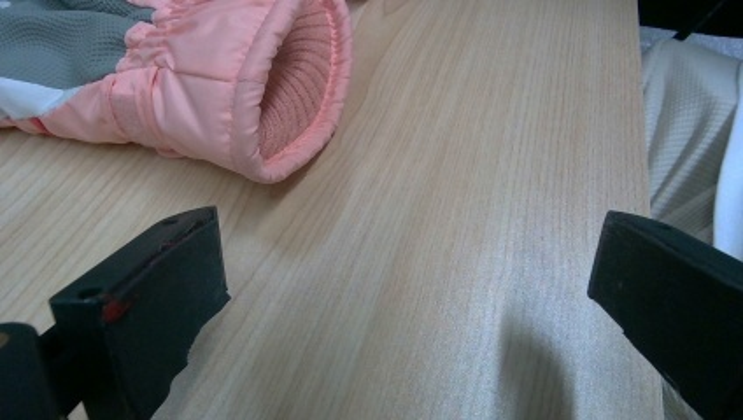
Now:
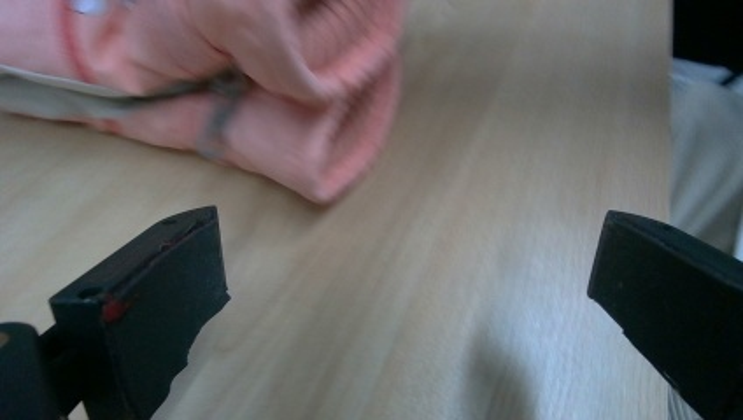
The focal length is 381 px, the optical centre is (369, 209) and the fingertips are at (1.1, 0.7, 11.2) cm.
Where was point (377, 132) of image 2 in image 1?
[333, 109]
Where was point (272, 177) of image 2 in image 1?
[215, 162]
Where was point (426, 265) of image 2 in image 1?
[398, 245]
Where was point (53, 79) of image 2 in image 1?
out of view
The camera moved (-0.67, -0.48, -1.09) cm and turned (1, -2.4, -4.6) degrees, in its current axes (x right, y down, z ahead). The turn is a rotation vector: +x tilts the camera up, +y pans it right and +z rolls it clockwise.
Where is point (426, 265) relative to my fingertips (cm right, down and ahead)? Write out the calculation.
In image 1: (398, 245)
Lens distortion: small
Corrected for the turn = (398, 245) rotated by (-1, 2.4, 4.6) degrees = (411, 255)
Disparity in x = 411 - 426 = -15 px
Pixels from centre = 411 - 369 = 42 px
Depth = (focal length * move right - pixels from centre * move ahead) / disparity = (381 * (-0.67) - 42 * (-1.09)) / (-15) = (-255.27 - (-45.78)) / (-15) = -209.49 / (-15) = 14.0 cm
Right of the camera = (x - centre x) * depth / focal length = (426 - 369) * 14.0 / 381 = 2.1 cm
Down from the camera = (y - centre y) * depth / focal length = (265 - 209) * 14.0 / 381 = 2.1 cm
From the fingertips = (right, down, depth) - fingertips = (2.1, 2.1, 14.0) - (1.1, 0.7, 11.2) = (1.0, 1.4, 2.8) cm
Would the fingertips close on that exact spot? no
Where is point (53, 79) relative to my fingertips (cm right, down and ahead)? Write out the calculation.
In image 1: out of view, so can't triangulate
Depth by eye ~ 14.6 cm
Right of the camera ~ -12.3 cm
Down from the camera ~ -5.0 cm
From the fingertips = (right, down, depth) - fingertips = (-12.3, -5.0, 14.6) - (1.1, 0.7, 11.2) = (-13.4, -5.7, 3.4) cm
Would the fingertips close on that exact spot? no
